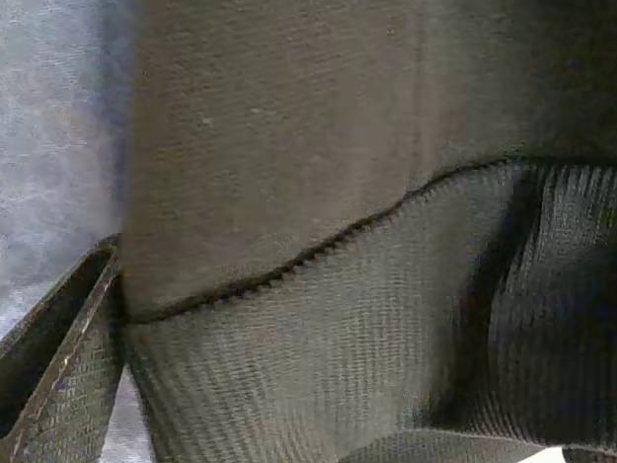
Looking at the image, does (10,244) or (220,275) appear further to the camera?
(10,244)

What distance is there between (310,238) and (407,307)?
0.020 metres

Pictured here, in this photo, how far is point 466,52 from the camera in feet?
0.315

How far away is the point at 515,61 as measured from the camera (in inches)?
3.80

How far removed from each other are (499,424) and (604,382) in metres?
0.020

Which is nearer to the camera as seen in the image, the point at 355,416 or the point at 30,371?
the point at 30,371

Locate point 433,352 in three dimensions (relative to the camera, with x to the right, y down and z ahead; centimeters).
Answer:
(2.2, 2.2, 11.2)

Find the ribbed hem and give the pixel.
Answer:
(419,331)

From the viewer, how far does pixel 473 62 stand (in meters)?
0.097

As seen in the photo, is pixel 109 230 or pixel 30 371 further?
pixel 109 230

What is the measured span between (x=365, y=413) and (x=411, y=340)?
0.015m

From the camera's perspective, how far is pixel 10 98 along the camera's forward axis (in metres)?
0.122

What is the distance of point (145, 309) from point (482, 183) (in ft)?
0.179

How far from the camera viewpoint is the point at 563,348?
106 mm

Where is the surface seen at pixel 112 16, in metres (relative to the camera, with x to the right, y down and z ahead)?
(-0.033, -0.036, 0.114)

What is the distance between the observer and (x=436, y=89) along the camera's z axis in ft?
0.318

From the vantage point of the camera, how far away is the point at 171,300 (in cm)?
8.7

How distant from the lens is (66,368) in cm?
7.2
